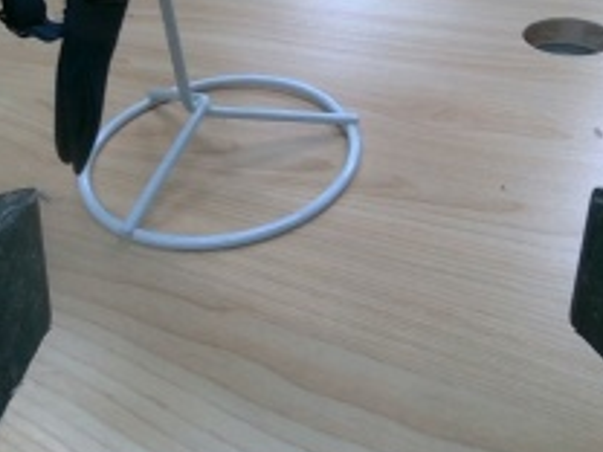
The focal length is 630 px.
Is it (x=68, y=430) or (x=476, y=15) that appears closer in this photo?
(x=68, y=430)

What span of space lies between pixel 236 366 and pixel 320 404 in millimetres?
32

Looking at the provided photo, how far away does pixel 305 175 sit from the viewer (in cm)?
28.9

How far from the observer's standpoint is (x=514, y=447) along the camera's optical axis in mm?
191

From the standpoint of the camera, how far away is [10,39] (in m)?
0.431

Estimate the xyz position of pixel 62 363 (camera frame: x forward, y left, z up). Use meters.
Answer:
(0.220, 0.085, -0.048)

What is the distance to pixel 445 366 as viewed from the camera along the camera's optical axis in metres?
0.211

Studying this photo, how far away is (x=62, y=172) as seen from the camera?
0.999 feet

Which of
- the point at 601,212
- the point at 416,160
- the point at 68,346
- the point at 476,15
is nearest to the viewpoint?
the point at 601,212

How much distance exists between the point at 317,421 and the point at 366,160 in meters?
0.135

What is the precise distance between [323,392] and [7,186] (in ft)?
0.631

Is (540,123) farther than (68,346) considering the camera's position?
Yes

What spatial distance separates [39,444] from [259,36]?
0.284 m

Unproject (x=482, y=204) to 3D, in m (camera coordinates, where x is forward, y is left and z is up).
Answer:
(0.268, -0.075, 0.009)

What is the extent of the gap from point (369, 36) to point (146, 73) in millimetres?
139

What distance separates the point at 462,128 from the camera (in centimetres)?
30.8

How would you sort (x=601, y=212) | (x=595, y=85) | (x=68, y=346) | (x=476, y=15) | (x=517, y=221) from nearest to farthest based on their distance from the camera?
1. (x=601, y=212)
2. (x=68, y=346)
3. (x=517, y=221)
4. (x=595, y=85)
5. (x=476, y=15)

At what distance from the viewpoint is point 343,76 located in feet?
1.160

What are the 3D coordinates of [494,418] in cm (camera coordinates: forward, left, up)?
(19.7, -5.8, -5.8)

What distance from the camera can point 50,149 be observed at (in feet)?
1.055

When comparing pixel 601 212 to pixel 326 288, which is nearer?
pixel 601 212

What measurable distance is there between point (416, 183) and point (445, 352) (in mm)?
88

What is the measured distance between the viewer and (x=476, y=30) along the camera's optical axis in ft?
1.259
